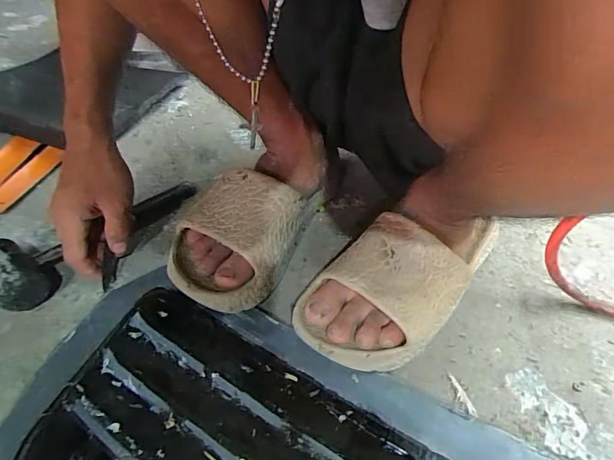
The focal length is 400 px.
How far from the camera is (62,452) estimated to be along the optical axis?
29.4cm

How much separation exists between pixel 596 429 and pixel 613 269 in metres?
0.211

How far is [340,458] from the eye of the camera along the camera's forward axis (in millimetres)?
304

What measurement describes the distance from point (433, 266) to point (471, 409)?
5.17 inches

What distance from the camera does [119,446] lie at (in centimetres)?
29.2

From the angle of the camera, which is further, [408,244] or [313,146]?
[313,146]

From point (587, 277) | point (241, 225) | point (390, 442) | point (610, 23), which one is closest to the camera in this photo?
point (610, 23)

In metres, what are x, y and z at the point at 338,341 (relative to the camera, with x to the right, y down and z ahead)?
(0.029, 0.101, 0.363)

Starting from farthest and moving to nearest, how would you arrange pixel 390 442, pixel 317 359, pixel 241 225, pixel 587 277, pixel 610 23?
pixel 587 277
pixel 241 225
pixel 317 359
pixel 390 442
pixel 610 23

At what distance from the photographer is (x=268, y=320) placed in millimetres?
405

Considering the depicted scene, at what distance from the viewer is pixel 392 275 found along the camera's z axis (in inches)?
14.63

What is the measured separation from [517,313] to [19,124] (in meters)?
0.725

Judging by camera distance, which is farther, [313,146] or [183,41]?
[313,146]

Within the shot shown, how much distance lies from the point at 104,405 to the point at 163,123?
0.467 m

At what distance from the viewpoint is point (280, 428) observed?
1.065 feet

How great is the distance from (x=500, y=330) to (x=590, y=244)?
19.4 cm

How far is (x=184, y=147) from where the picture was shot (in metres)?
0.613

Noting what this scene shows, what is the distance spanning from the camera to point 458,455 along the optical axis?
0.315 meters

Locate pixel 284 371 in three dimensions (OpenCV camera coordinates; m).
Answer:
(-0.020, 0.128, 0.359)

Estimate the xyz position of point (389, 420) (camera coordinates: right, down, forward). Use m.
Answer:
(0.069, 0.160, 0.336)

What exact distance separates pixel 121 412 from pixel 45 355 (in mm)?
101

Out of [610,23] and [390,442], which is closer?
[610,23]

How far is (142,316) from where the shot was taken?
1.226ft
